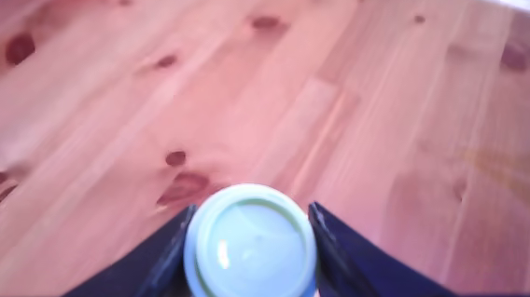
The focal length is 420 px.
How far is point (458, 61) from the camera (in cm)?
38.6
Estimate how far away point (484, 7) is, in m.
0.436
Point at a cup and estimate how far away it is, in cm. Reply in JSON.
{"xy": [251, 246], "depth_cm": 10.7}
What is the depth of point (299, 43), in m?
0.401
